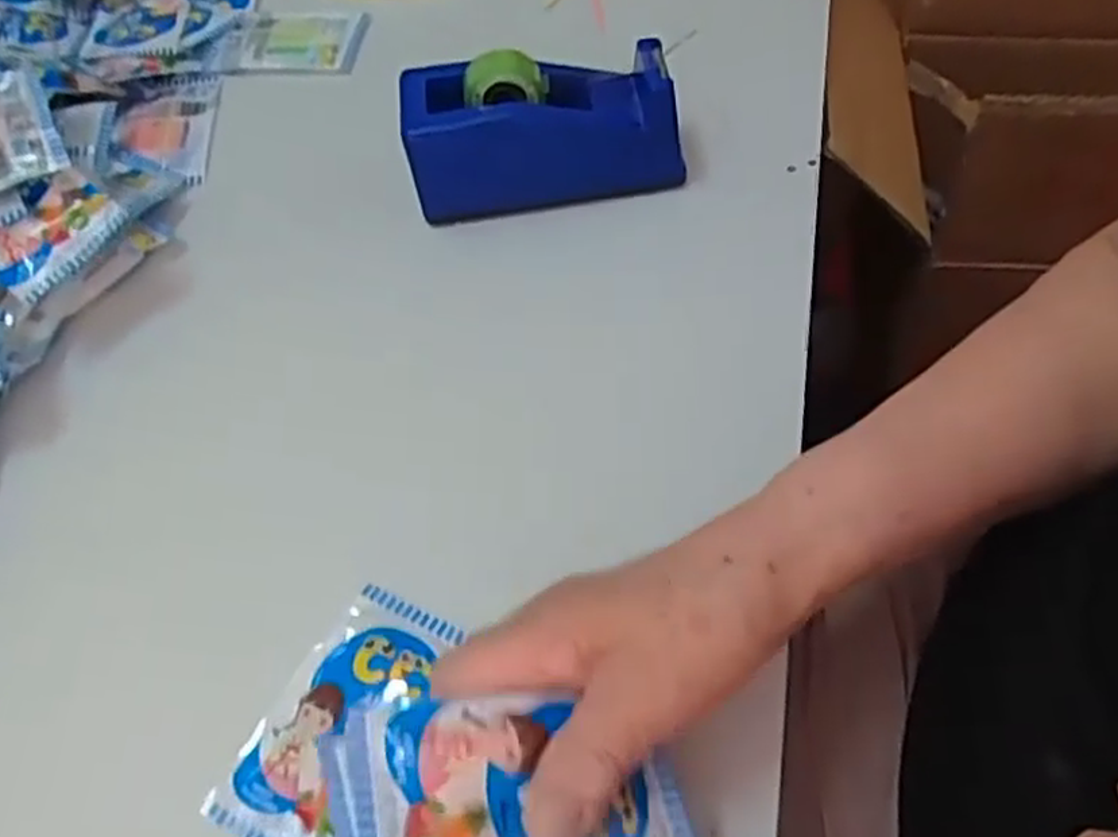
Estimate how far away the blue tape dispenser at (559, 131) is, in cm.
50.8
